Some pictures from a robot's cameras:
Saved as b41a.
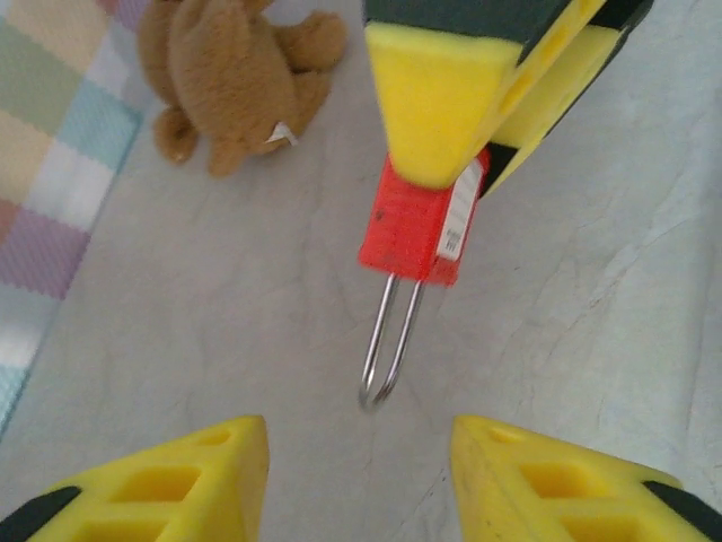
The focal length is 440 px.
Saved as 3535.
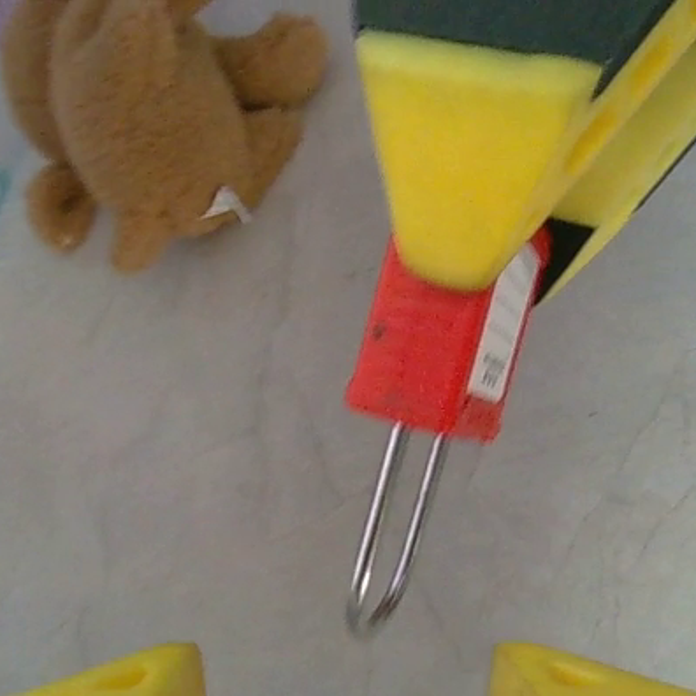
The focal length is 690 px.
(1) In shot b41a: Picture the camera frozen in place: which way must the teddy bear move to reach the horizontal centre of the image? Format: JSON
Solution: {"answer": "right"}
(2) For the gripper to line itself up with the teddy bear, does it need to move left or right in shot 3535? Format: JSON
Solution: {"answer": "left"}
